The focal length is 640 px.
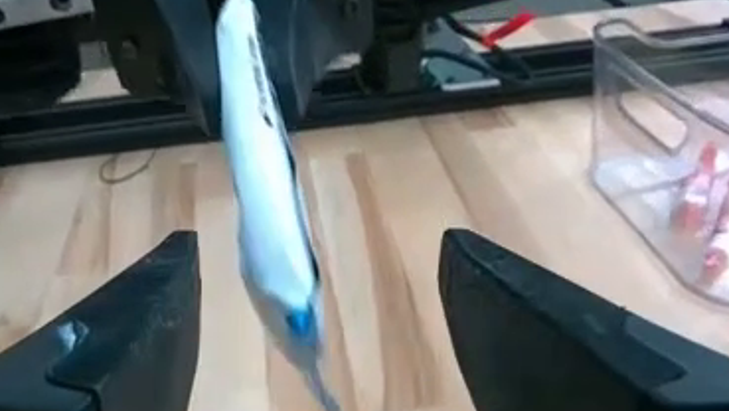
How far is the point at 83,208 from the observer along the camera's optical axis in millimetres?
454

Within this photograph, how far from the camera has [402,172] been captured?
0.483 metres

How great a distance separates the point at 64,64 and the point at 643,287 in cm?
32.4

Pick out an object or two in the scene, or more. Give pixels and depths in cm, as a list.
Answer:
- candy (263, 180): 10.8 cm

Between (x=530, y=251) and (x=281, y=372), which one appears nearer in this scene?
(x=281, y=372)

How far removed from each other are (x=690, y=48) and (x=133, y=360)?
2.029ft

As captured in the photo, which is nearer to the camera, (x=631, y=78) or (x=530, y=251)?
(x=631, y=78)

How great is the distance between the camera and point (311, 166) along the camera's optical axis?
1.614 ft

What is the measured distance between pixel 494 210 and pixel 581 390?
374 mm

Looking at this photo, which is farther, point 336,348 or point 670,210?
point 670,210

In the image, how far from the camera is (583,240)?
0.416 metres

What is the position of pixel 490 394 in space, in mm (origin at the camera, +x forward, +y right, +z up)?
(94, 17, -26)

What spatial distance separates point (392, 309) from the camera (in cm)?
37.1

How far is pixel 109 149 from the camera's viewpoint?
516 mm

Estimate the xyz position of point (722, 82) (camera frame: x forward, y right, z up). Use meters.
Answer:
(0.585, 0.301, 0.107)

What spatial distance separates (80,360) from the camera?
62 millimetres

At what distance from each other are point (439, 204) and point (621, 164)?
0.423 feet

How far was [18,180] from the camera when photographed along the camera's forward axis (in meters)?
0.486
